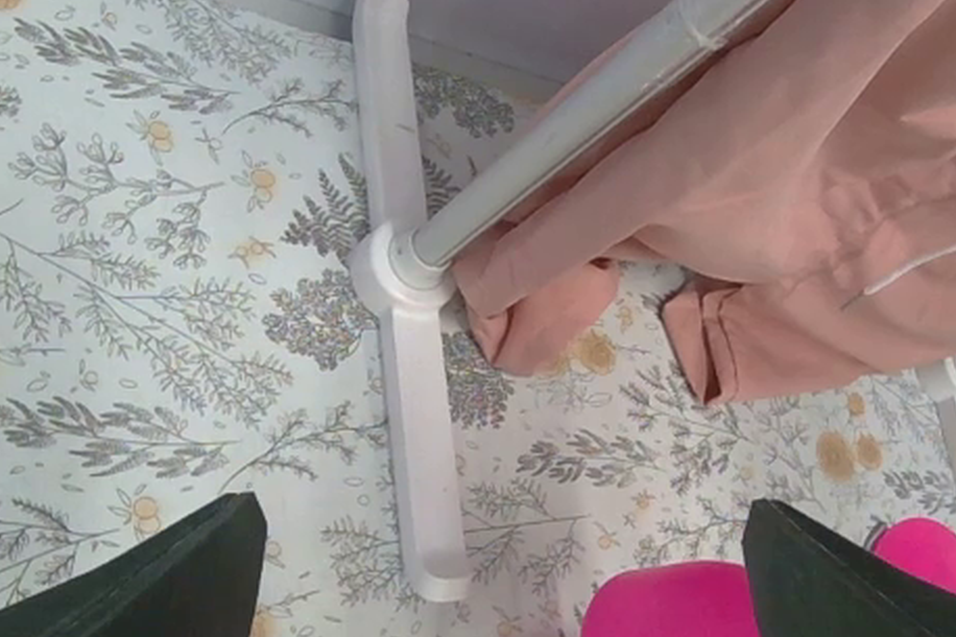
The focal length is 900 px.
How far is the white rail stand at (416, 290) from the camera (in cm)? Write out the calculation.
Physical size ≈ 5.1 cm
Endpoints: (361, 299), (451, 285)
Size in pixels = √((451 − 361)² + (299 − 285)²) = 91 px
Distance from the camera = focal length × physical size / size in pixels = 900 × 5.1 / 91 = 50.4 cm
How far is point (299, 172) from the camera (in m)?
0.51
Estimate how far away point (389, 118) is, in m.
0.53
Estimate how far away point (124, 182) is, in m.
0.46
